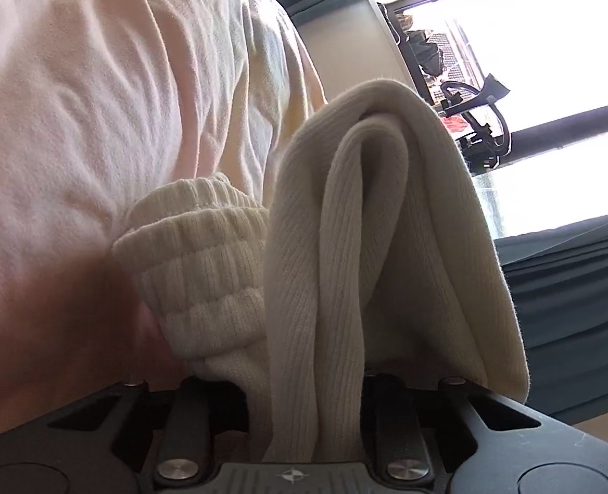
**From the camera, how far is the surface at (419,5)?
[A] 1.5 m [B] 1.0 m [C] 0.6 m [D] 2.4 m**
A

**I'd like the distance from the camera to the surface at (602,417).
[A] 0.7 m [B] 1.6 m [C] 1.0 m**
B

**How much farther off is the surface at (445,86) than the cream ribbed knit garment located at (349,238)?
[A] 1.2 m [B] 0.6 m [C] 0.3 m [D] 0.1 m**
A

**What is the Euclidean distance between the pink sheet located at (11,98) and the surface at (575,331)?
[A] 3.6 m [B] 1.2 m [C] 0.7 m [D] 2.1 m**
D

